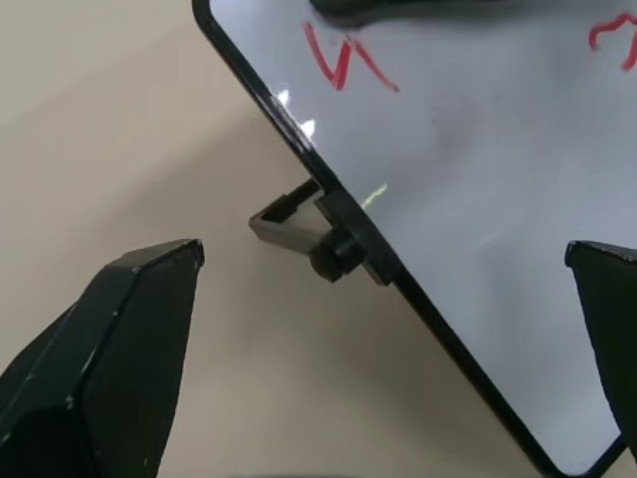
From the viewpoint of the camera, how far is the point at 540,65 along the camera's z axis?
160 millimetres

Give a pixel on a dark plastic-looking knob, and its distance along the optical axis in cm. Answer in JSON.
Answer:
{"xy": [336, 253], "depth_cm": 15.5}

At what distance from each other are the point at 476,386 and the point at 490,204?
52 mm

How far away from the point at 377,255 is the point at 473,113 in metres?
0.051

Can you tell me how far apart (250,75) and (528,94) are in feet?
0.270

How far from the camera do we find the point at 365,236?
15.6 centimetres

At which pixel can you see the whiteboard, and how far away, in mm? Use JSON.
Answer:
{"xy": [524, 225], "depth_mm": 161}

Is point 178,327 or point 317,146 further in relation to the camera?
point 317,146

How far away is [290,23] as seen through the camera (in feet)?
0.529

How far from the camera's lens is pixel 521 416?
15.2 cm

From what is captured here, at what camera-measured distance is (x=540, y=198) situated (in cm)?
16.2

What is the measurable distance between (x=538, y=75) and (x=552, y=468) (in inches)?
4.34

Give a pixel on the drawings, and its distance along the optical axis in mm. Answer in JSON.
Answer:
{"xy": [345, 57], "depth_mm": 161}

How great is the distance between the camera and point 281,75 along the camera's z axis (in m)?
0.160

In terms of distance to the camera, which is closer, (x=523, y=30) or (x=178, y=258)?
(x=178, y=258)

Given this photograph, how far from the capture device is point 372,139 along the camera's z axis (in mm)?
161

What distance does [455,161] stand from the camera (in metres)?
0.161

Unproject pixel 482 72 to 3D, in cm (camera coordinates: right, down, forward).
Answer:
(4.8, -4.9, 16.1)

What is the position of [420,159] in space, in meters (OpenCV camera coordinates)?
(0.030, -0.023, 0.161)
